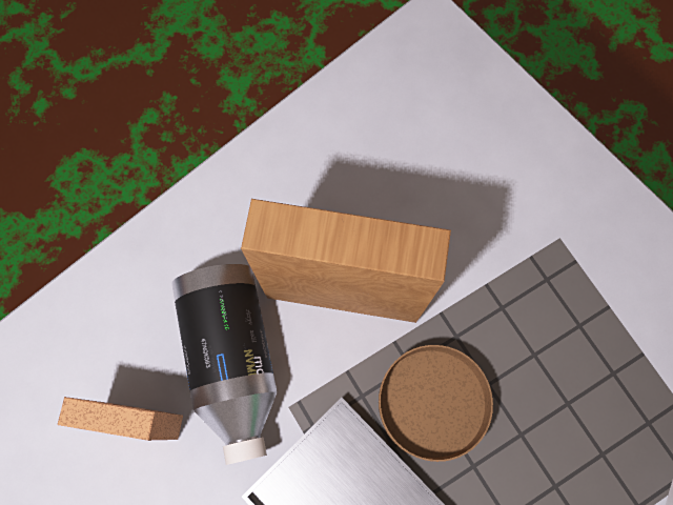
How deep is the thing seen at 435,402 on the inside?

0.019 metres

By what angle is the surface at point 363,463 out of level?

0 degrees

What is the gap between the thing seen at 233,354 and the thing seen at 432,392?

0.076 metres

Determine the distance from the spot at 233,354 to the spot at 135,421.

0.080 metres

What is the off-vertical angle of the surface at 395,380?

90 degrees

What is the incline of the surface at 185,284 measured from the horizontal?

34 degrees

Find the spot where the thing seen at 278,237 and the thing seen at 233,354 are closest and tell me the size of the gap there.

0.005 metres

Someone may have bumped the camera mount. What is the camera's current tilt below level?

75 degrees

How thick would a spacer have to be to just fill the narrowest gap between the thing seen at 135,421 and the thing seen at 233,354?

0.015 metres

